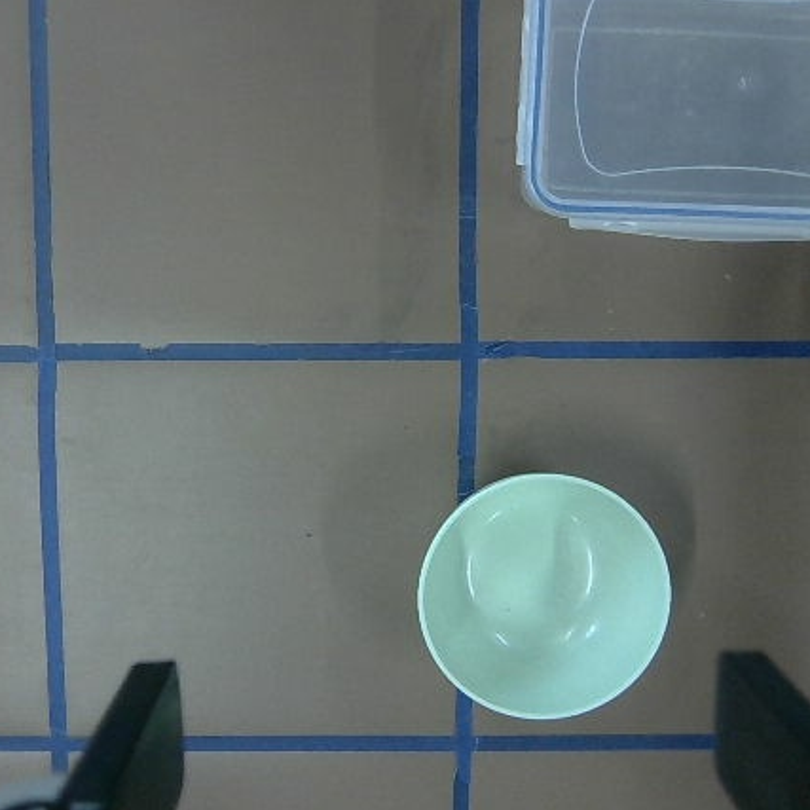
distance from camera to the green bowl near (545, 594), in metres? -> 0.524 metres
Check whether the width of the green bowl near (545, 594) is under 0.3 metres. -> yep
